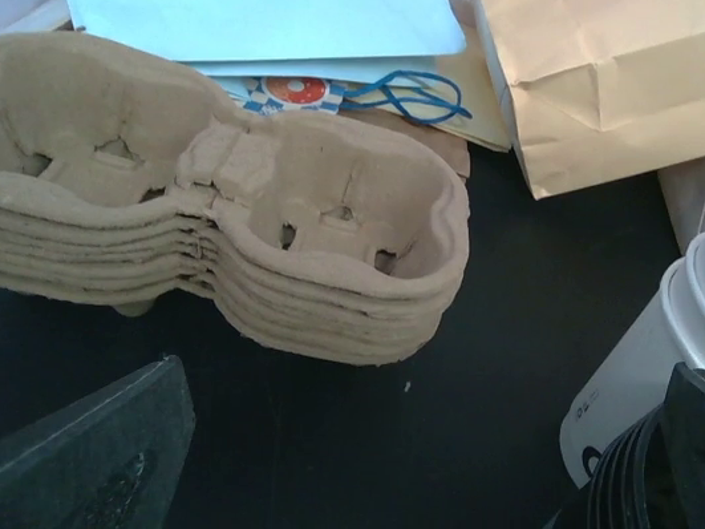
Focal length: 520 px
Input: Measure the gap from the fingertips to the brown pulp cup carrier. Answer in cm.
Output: The straight-line distance between the gripper tips and the brown pulp cup carrier is 17.3 centimeters.
